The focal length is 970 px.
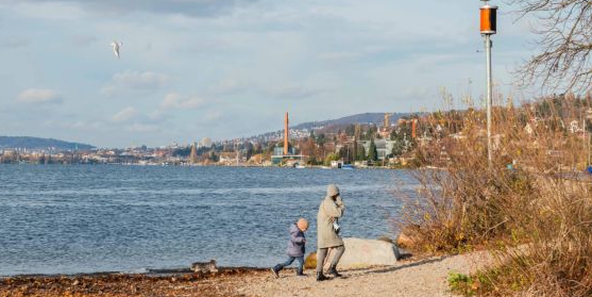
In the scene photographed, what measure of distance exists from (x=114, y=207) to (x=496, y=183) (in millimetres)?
43867

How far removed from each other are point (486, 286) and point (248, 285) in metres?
5.20

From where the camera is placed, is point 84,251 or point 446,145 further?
point 84,251

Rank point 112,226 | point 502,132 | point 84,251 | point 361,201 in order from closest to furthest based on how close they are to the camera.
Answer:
1. point 502,132
2. point 84,251
3. point 112,226
4. point 361,201

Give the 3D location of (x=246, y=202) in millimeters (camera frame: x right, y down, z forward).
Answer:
(-3478, 3792, 68233)

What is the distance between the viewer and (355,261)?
71.8 feet

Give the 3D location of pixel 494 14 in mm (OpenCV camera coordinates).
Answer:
(5434, -3665, 26348)

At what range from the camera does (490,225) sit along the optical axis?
23.2m

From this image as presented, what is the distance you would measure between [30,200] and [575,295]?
6141 cm

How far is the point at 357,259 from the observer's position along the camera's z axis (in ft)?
71.9

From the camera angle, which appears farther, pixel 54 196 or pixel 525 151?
pixel 54 196

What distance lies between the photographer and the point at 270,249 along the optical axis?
32833 millimetres

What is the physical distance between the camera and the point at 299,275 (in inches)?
825

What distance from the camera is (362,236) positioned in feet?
122

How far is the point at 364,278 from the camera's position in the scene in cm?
1995

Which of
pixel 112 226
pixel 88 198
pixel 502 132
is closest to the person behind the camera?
pixel 502 132

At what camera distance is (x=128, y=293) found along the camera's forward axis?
63.9ft

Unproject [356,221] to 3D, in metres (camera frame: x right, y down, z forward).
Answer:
(2.84, 3.43, 45.39)

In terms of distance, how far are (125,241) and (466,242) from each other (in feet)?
57.8

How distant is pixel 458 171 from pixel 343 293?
6664mm

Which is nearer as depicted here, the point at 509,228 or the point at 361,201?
the point at 509,228

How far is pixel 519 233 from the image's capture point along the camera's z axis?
16.9m

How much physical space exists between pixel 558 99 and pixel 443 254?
16.7 feet
